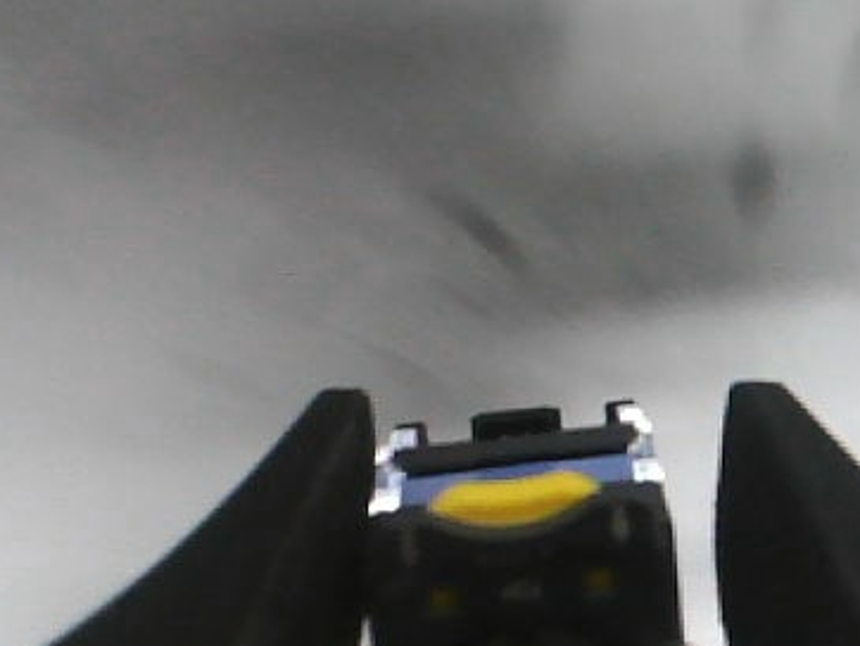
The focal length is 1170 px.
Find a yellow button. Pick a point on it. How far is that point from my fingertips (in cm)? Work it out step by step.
Where the fingertips would meet: pixel (549, 475), depth ≈ 12.0 cm
Yellow button: pixel (526, 499), depth ≈ 10.5 cm
Forward = object depth - fingertip depth = 10.5 - 12.0 = -1.5 cm
Right of the fingertips ≈ -0.2 cm
Down from the fingertips ≈ -0.2 cm
Distance = sqrt(forward^2 + right^2 + down^2) = sqrt((-1.5)^2 + (-0.2)^2 + (-0.2)^2) = 1.5 cm
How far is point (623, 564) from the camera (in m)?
0.097
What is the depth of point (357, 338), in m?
0.203
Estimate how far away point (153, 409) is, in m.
0.203
